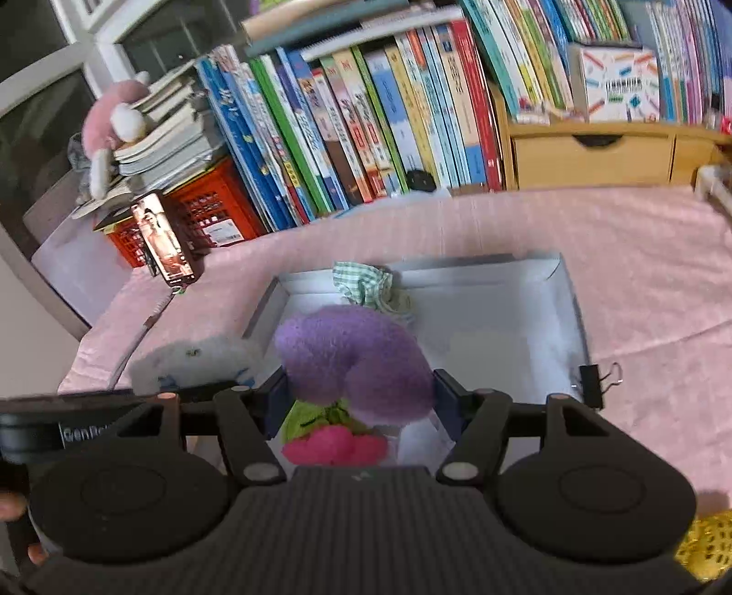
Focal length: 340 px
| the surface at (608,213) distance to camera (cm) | 31.0 |
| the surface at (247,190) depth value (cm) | 47.2 |
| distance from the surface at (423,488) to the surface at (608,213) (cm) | 39.5 |
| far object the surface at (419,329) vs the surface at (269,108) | surface at (269,108) |
